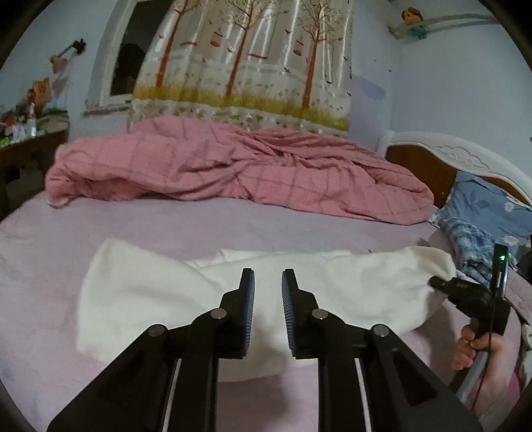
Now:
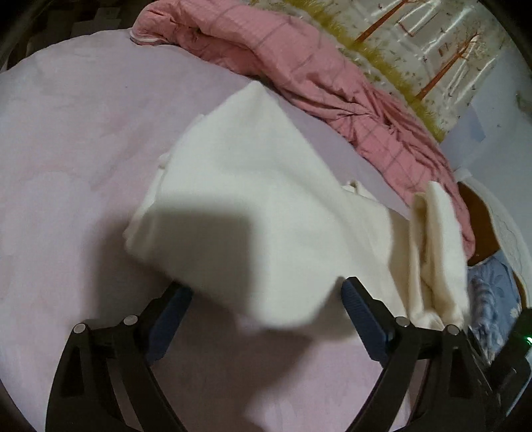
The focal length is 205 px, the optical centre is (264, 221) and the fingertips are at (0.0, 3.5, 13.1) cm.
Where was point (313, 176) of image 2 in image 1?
[153, 281]
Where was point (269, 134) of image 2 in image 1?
[119, 272]
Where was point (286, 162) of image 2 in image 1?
[131, 284]
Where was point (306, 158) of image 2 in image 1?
[148, 271]
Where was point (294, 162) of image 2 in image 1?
[137, 280]
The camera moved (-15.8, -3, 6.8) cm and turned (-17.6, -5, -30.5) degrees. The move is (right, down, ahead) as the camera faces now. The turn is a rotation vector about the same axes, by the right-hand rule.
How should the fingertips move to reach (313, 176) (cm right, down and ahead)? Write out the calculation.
In image 1: (153, 281)
Lens distortion: too large to triangulate
Depth ~ 15.8 cm
Right of the camera ~ 3.9 cm
Down from the camera ~ -3.6 cm
From the fingertips = (right, down, depth) - fingertips = (3.9, -3.6, 15.8) - (0.0, 3.5, 13.1) = (3.9, -7.1, 2.7) cm
Would the fingertips close on that exact spot? no
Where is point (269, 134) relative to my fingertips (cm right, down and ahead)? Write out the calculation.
In image 1: (119, 272)
Lens distortion: too large to triangulate
Depth ~ 14.1 cm
Right of the camera ~ 0.3 cm
Down from the camera ~ -6.5 cm
From the fingertips = (right, down, depth) - fingertips = (0.3, -6.5, 14.1) - (0.0, 3.5, 13.1) = (0.3, -10.0, 1.0) cm
Would the fingertips close on that exact spot? no
